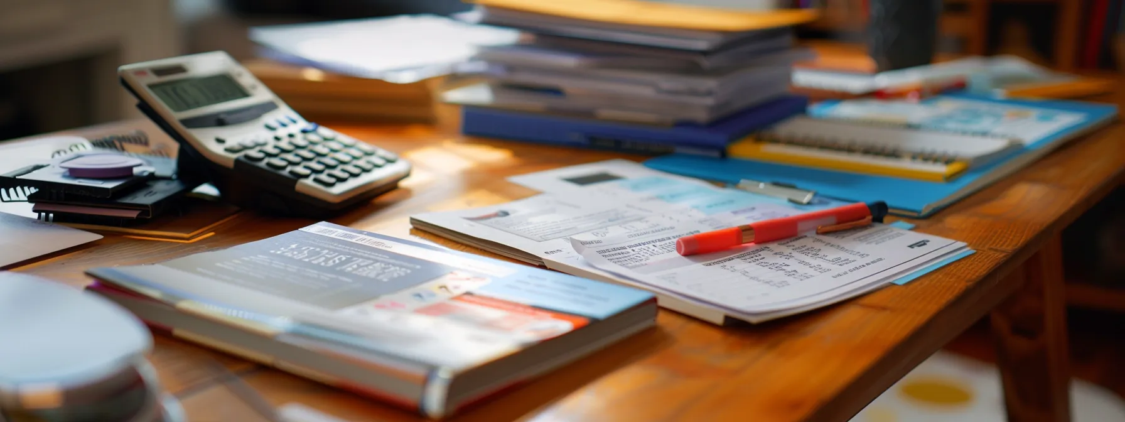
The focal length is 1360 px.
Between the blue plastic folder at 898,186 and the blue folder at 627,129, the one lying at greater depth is the blue folder.
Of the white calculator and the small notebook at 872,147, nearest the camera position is the white calculator.
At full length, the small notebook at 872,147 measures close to 20.1 centimetres.
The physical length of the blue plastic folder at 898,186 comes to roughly 31.5 centimetres.
